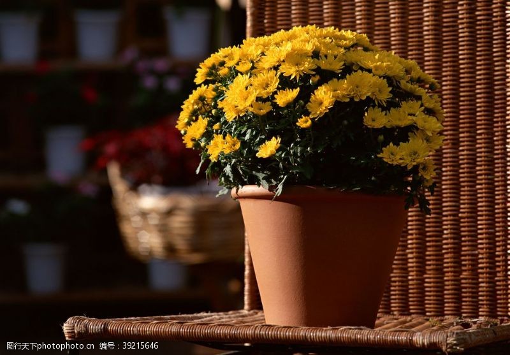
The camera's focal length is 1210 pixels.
Q1. The potted yellow chrysanthemum: how wide? I need it in feet. Tell me briefly.
A1. The width of the potted yellow chrysanthemum is 1.1 feet.

Q2. Tell me the actual length of the pot rim at (306, 194). I need it in feet. Use a full sentence.
A2. The estimated length of the pot rim at (306, 194) is 0.6 feet.

Q3. Width across the terracotta pot at (320, 253), please. I need it in feet. Use a full sentence.
A3. The estimated width of the terracotta pot at (320, 253) is 0.6 feet.

Q4. From where the camera stands, is the wicker basket or the sunlit flower cluster closer? Use a full sentence.
A4. Between the wicker basket and the sunlit flower cluster, the one closer to the camera is the sunlit flower cluster.

Q5. I'd like the distance from the camera to the pot rim at (306, 194). I need it in feet. Use a full sentence.
A5. The pot rim at (306, 194) lies at roughly 4.5 feet from the camera.

